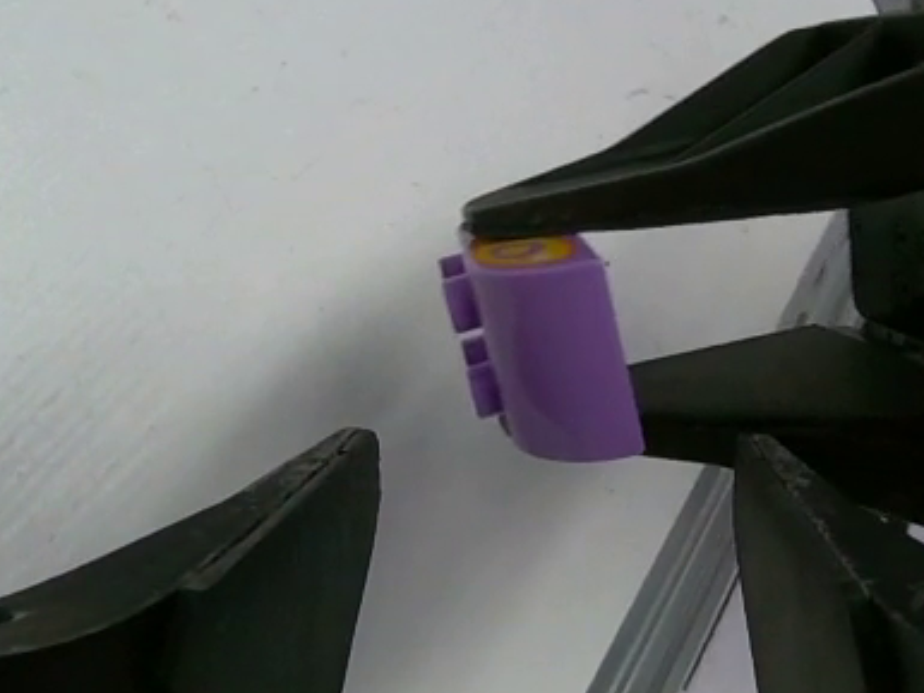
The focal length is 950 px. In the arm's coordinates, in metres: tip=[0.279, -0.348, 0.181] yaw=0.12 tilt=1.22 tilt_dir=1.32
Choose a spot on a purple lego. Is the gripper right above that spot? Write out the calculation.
Purple lego: pixel (548, 358)
Spot straight below the gripper: (552, 450)
Offset right in the image ≈ -0.007 m
Offset up in the image ≈ 0.013 m
Image right, in the arm's axes = (cos(yaw), sin(yaw)) = (cos(0.12), sin(0.12)) = (0.993, 0.120)
Image up, in the arm's axes = (-sin(yaw), cos(yaw)) = (-0.120, 0.993)
Move = offset right × image right + offset up × image up = -0.007 × (0.993, 0.120) + 0.013 × (-0.120, 0.993) = (-0.009, 0.012) m
New position = tip + move = (0.279, -0.348) + (-0.009, 0.012) = (0.270, -0.336) m
Length of the move = √((-0.009)² + 0.012²) = 0.015 m
Lined up (within 0.02 m)? 0.015 < 0.02, so yes
